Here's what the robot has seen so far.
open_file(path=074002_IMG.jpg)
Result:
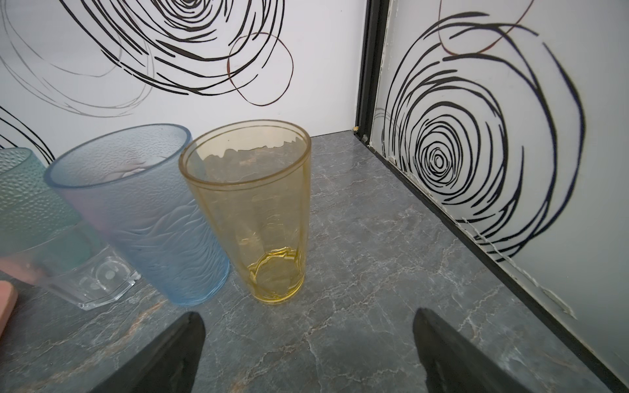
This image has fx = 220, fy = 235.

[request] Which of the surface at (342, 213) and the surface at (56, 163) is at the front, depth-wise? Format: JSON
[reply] {"result": "surface at (56, 163)"}
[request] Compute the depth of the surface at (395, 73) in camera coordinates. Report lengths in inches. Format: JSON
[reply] {"result_in": 15.9}
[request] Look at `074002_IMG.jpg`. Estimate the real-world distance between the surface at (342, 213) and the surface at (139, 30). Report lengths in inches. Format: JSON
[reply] {"result_in": 16.2}
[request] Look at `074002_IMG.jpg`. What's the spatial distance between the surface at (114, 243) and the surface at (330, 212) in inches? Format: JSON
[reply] {"result_in": 8.6}
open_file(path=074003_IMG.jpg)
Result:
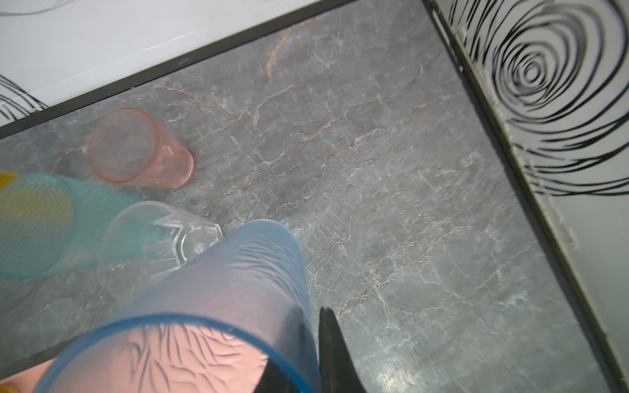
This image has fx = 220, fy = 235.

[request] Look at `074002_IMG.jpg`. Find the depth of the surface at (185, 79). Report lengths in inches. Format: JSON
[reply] {"result_in": 15.5}
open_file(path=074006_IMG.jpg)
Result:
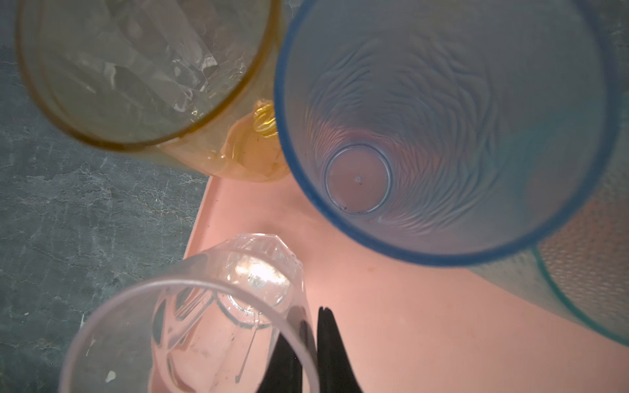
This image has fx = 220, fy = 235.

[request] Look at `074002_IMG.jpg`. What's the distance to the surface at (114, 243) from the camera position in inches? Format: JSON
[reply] {"result_in": 5.7}
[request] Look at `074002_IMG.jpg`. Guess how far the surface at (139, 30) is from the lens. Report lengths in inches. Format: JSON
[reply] {"result_in": 13.6}
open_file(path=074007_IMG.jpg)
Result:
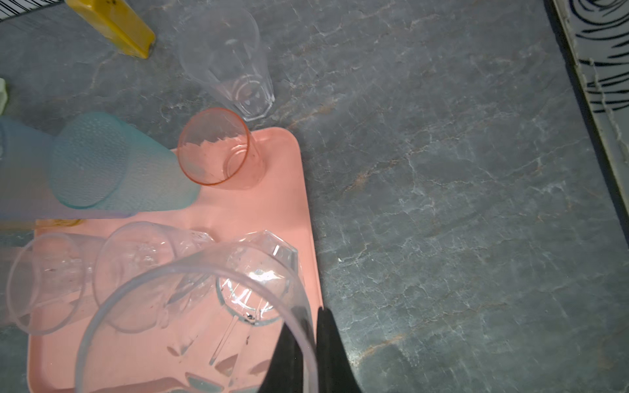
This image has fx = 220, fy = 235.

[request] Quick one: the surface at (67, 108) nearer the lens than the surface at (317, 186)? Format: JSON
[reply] {"result": false}
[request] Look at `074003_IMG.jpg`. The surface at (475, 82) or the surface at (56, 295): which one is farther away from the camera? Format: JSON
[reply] {"result": "surface at (475, 82)"}
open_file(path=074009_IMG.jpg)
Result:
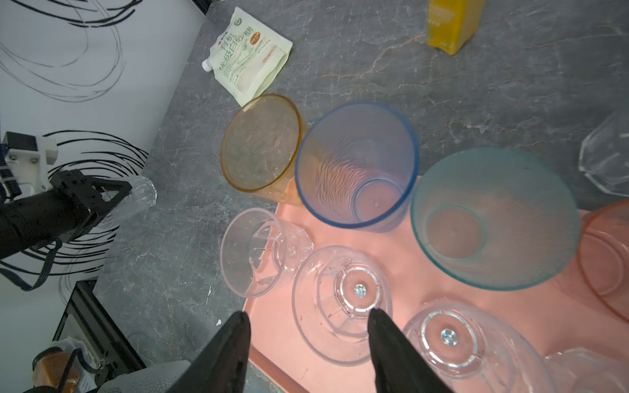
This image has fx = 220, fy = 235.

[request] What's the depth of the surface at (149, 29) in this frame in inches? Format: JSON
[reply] {"result_in": 20.5}
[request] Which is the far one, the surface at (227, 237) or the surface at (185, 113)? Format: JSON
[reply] {"result": "surface at (185, 113)"}
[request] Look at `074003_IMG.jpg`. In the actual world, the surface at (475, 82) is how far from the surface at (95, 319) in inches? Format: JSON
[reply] {"result_in": 23.8}
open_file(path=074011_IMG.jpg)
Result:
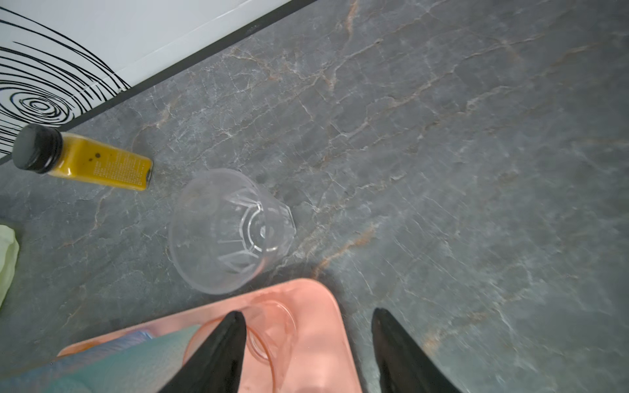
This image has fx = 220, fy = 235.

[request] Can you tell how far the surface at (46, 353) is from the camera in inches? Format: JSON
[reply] {"result_in": 11.9}
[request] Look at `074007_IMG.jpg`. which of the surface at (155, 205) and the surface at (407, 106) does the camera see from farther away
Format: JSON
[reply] {"result": "surface at (407, 106)"}
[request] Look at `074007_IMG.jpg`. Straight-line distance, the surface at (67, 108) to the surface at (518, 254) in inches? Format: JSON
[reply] {"result_in": 25.3}
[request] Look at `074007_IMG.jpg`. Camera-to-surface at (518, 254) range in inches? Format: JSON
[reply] {"result_in": 9.2}
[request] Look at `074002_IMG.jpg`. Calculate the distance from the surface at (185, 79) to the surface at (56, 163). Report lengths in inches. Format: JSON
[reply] {"result_in": 12.4}
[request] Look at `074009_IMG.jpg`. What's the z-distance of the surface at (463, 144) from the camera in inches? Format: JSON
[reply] {"result_in": 9.7}
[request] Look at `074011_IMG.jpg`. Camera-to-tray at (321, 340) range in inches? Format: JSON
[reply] {"result_in": 8.3}
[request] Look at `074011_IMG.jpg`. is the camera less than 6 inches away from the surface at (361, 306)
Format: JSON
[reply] {"result": false}
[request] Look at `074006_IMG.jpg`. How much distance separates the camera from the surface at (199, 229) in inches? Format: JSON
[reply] {"result_in": 7.7}
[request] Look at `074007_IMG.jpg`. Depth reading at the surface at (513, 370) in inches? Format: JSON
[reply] {"result_in": 8.7}
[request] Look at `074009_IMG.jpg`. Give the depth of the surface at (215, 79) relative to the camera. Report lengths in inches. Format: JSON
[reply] {"result_in": 18.6}
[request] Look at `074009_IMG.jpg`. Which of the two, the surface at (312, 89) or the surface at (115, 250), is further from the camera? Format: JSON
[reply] {"result": "surface at (115, 250)"}
